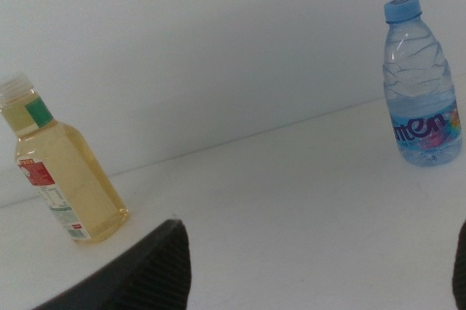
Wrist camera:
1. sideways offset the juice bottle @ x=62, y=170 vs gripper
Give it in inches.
left by 10.4
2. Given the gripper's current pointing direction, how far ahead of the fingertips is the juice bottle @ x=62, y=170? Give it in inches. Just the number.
13.1
